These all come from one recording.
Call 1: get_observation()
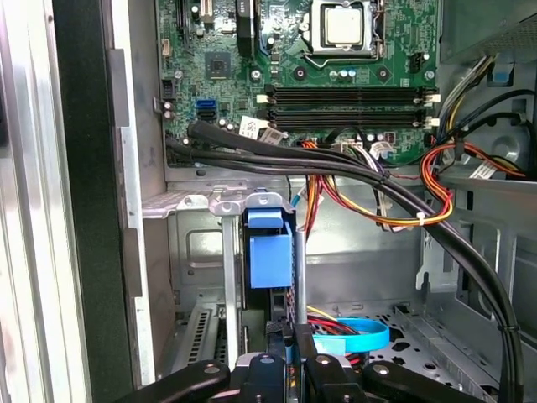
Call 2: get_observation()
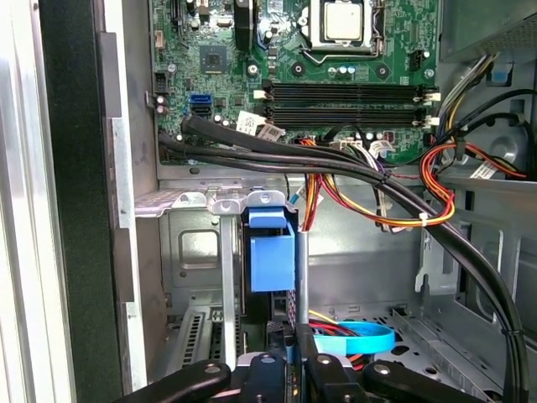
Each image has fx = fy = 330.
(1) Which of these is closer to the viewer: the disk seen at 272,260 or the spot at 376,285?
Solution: disk seen at 272,260
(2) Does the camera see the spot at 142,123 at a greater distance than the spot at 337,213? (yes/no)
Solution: no
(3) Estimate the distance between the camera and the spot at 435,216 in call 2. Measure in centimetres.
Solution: 22.2
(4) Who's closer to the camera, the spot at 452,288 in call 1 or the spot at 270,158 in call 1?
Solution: spot at 270,158 in call 1
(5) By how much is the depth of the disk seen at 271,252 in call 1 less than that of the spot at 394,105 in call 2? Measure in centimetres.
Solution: 12.9
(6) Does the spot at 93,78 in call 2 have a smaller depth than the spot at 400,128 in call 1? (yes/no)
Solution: yes
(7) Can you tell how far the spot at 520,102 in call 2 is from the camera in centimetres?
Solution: 31.8
